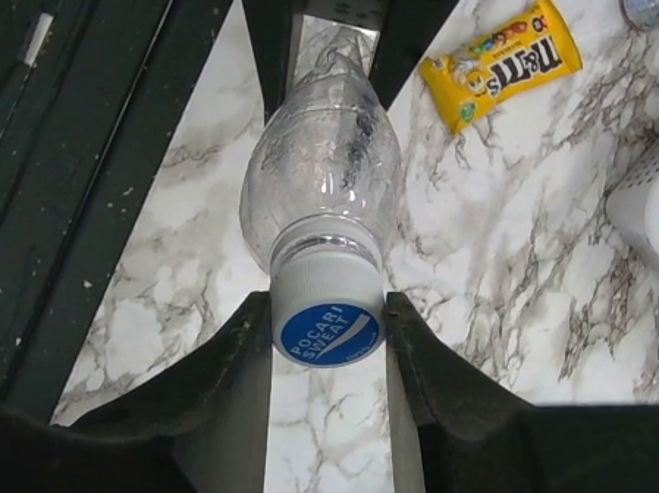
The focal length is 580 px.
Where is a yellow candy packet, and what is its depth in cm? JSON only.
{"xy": [532, 50], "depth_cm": 44.9}
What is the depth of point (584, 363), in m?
0.511
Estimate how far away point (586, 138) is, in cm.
49.2
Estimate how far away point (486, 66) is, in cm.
43.9
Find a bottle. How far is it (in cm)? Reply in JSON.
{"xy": [319, 194], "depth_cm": 17.9}
